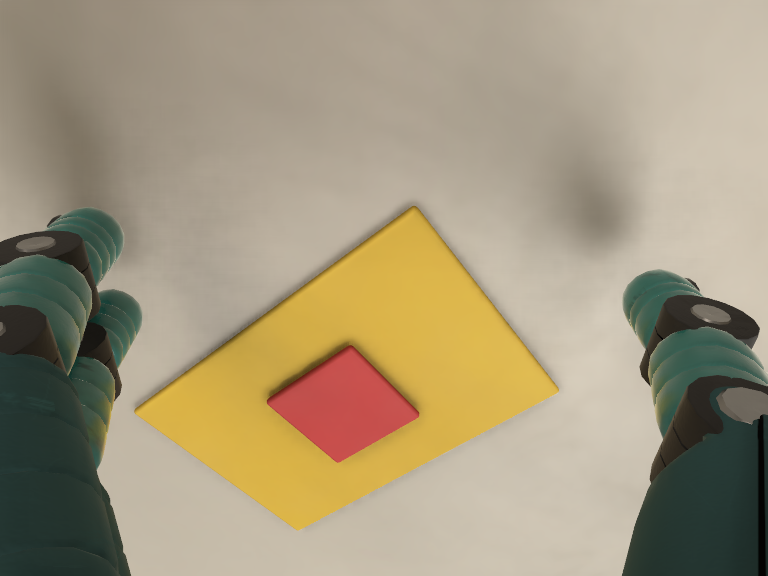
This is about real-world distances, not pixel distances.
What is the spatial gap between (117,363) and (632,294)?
0.131 metres

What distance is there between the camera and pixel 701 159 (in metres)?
0.137

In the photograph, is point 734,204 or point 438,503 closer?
point 734,204

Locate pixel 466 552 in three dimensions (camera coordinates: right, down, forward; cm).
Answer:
(3.9, 12.4, 22.5)

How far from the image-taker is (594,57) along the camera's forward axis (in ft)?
0.405

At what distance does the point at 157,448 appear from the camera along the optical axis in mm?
191

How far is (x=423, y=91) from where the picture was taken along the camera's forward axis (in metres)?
0.127

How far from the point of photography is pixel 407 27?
0.120m

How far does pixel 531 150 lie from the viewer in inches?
5.31

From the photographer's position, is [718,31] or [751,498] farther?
[718,31]

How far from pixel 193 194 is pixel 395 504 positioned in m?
0.151

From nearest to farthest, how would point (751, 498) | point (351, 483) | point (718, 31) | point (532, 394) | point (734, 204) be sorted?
point (751, 498)
point (718, 31)
point (734, 204)
point (532, 394)
point (351, 483)

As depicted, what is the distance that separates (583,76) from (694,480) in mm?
102

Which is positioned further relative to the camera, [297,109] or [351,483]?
[351,483]

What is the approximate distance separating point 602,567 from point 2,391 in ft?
0.856

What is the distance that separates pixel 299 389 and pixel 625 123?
130 mm

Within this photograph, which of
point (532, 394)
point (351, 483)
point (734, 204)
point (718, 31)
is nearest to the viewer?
point (718, 31)

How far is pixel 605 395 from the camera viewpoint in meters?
0.179

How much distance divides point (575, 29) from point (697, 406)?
3.72 inches

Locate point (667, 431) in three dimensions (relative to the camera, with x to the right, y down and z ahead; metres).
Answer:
(0.051, 0.026, 0.086)

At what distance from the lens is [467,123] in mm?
131

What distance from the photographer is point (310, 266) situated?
15.2cm

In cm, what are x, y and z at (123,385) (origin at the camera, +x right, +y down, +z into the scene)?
(-9.5, 3.6, 17.5)
